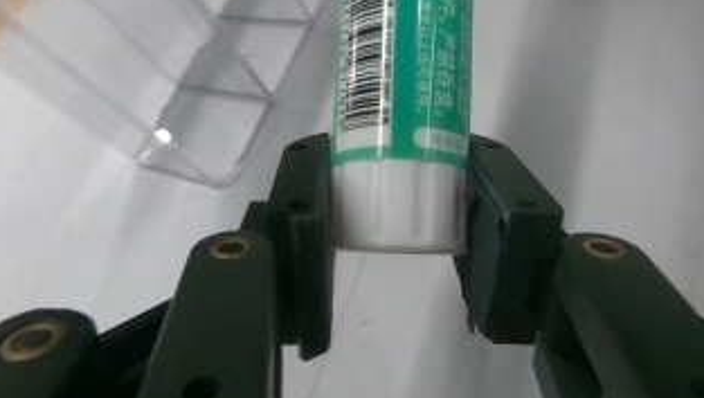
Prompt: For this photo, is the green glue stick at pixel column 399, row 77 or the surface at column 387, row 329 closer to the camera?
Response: It looks like the green glue stick at pixel column 399, row 77 is nearer.

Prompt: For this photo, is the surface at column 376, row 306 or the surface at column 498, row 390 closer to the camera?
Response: It looks like the surface at column 498, row 390 is nearer.

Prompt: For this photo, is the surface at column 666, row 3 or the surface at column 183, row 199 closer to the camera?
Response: It looks like the surface at column 666, row 3 is nearer.

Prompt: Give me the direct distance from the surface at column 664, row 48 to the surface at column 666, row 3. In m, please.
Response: 0.019 m

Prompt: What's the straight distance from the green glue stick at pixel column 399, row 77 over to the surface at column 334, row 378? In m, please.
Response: Somewhere around 0.104 m.

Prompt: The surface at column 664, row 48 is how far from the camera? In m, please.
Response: Looks like 0.159 m.

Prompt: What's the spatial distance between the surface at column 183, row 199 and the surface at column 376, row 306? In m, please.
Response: ~0.098 m

